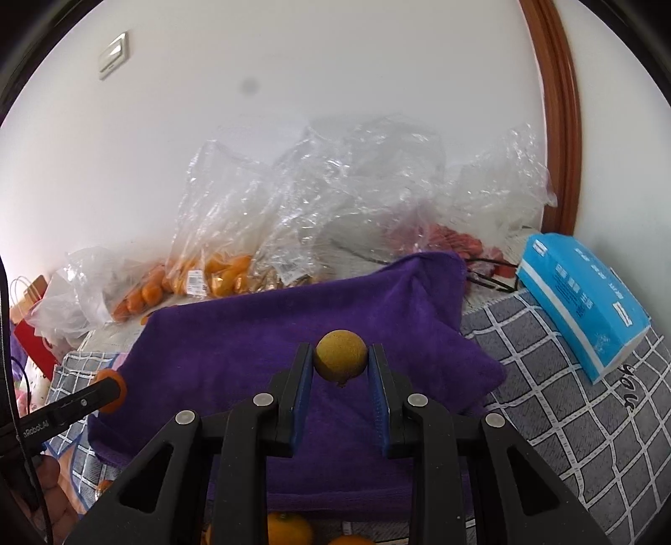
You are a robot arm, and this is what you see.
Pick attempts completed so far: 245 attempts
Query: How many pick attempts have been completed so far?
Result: So far, 245 pick attempts have been completed.
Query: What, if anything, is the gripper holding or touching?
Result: It is holding a small, round, yellow-brown fruit between its two jaws.
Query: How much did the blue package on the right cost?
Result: Can't tell from the photo.
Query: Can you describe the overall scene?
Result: A black two-jawed gripper holds a round yellow-brown fruit in front of a purple cloth on a grey and white patterned surface. Clear plastic bags, some with orange fruit inside, sit behind the cloth, and a blue package is on the right. A white wall with a light switch fills the background.
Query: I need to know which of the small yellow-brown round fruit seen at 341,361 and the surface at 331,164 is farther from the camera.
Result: The surface at 331,164.
